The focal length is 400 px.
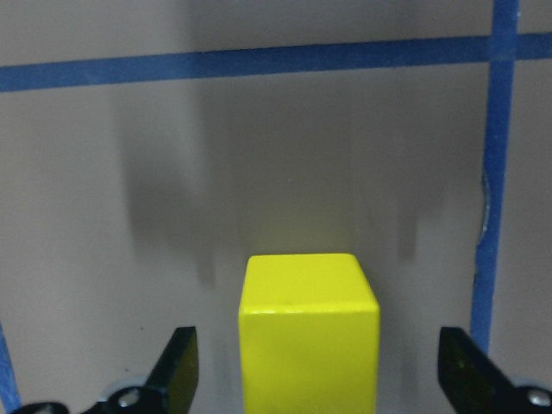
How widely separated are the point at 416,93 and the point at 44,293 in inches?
7.87

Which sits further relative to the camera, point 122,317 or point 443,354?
point 122,317

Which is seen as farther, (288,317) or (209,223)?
(209,223)

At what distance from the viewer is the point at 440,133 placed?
0.582 feet

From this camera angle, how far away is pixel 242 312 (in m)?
0.144

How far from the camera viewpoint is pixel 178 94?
0.568 feet

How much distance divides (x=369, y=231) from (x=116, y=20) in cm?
14.3

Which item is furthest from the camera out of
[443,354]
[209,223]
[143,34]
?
[209,223]

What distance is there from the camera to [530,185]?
0.184 m

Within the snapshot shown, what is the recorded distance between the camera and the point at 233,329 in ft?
0.680

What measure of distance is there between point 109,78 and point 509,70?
169mm

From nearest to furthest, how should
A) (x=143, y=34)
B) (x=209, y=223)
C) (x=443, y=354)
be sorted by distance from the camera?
(x=443, y=354) → (x=143, y=34) → (x=209, y=223)

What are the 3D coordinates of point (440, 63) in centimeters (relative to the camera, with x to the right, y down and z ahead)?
(6.6, -6.0, 16.9)

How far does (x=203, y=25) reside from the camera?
0.165m

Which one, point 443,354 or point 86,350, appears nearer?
point 443,354

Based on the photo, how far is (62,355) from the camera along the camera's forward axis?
21.0cm

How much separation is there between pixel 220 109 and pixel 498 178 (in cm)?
12.8

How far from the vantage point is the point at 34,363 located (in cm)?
21.2

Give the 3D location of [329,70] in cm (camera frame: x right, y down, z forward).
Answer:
(1.9, -5.7, 17.0)

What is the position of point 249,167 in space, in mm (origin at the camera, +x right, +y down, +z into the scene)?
(-15, -17, 183)

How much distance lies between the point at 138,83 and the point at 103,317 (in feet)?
0.386

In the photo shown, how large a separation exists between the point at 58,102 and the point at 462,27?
173mm

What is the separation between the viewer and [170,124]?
0.582 feet
